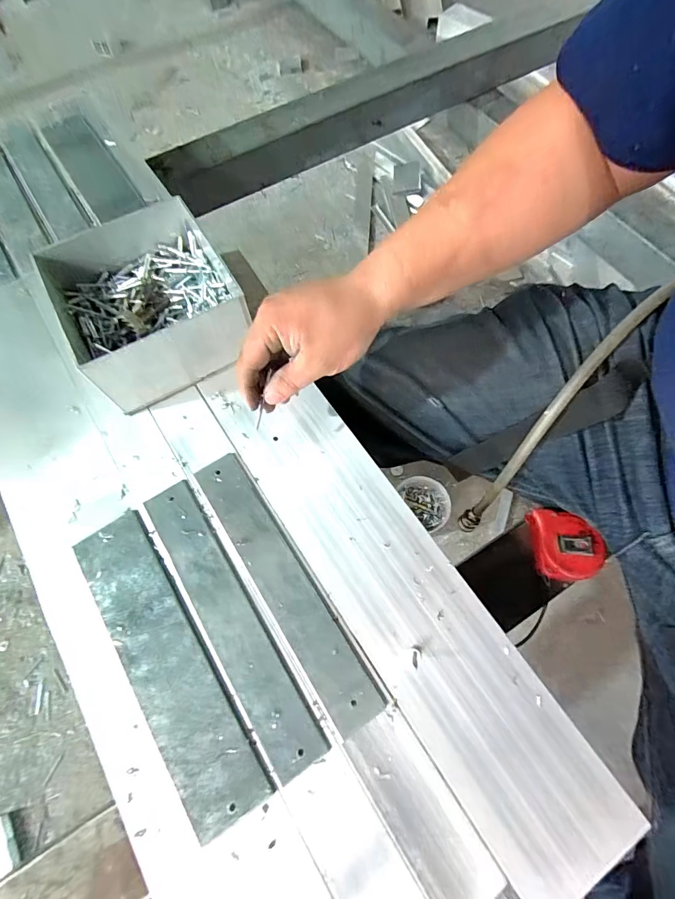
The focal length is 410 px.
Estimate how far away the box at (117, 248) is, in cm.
40.5
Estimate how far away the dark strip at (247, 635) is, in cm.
33.3
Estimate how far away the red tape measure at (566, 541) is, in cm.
42.4
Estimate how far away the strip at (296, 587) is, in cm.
34.3
